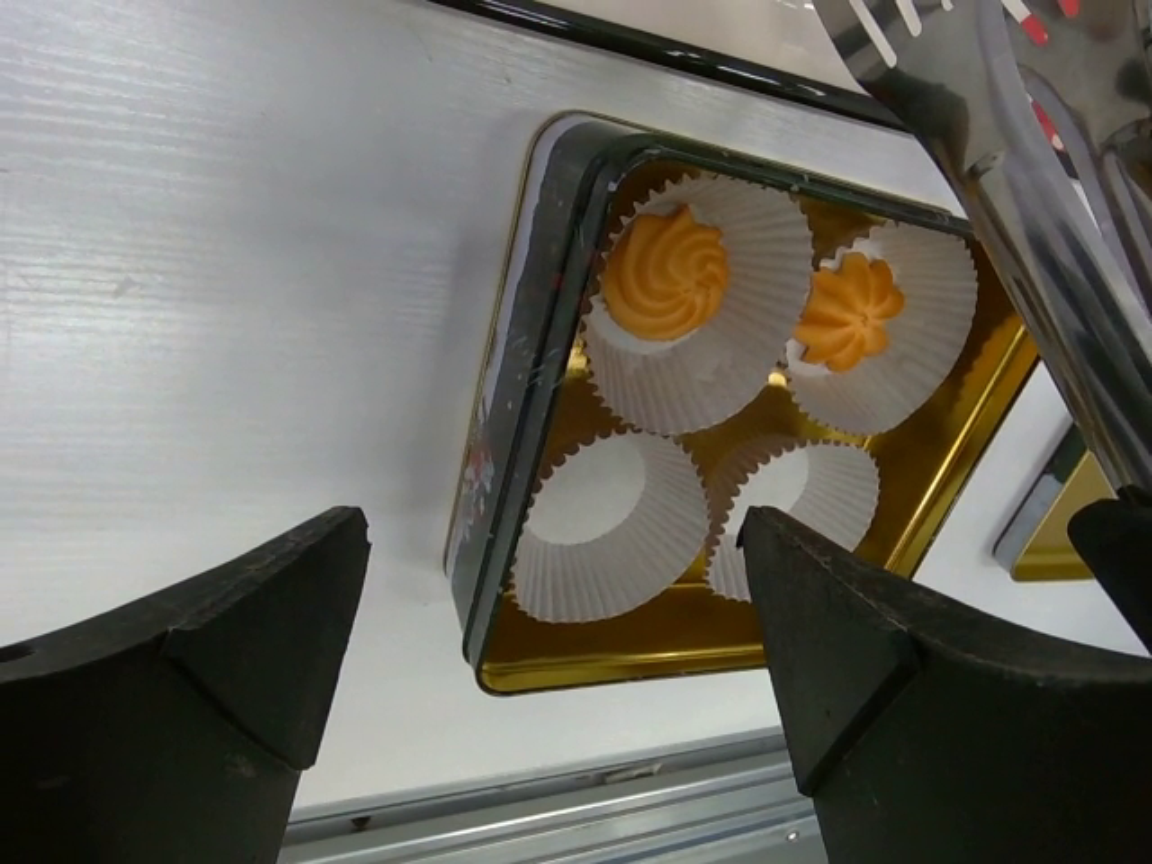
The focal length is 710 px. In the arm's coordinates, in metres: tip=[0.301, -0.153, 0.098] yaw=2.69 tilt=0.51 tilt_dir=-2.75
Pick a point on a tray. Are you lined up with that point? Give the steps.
Tray: at (594, 162)
Where the gripper would land: (489, 406)
Error right in the image ~ 0.025 m
Error up in the image ~ 0.065 m
Image right, in the arm's axes = (cos(yaw), sin(yaw)) = (cos(2.69), sin(2.69)) = (-0.900, 0.436)
Image up, in the arm's axes = (-sin(yaw), cos(yaw)) = (-0.436, -0.900)
Move = error right * image right + error up * image up = 0.025 * (-0.900, 0.436) + 0.065 * (-0.436, -0.900) = (-0.051, -0.048) m
Target = tip + move = (0.301, -0.153) + (-0.051, -0.048) = (0.250, -0.201) m
Length of the move = sqrt((-0.051)**2 + (-0.048)**2) = 0.070 m
Lined up (within 0.02 m)? 0.070 >= 0.02, so no
